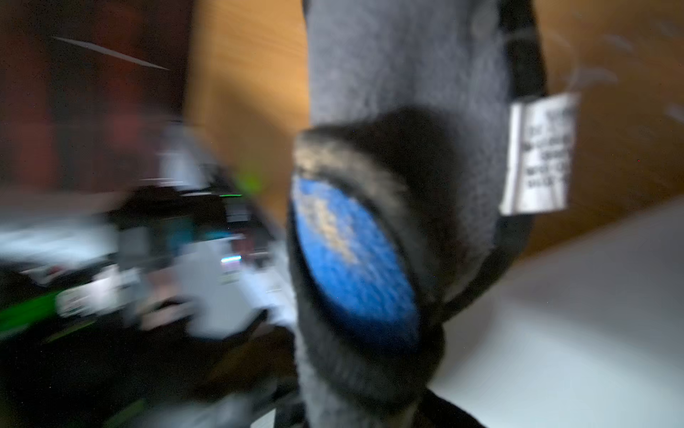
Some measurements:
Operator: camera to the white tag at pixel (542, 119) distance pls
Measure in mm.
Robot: Roughly 54 mm.
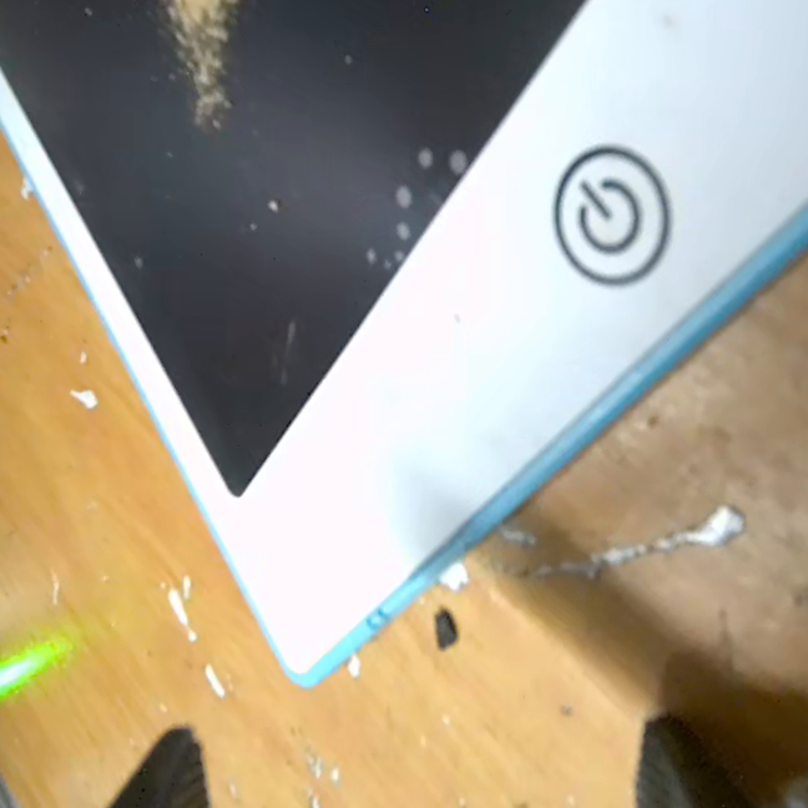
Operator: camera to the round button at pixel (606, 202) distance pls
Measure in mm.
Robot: Roughly 86 mm.
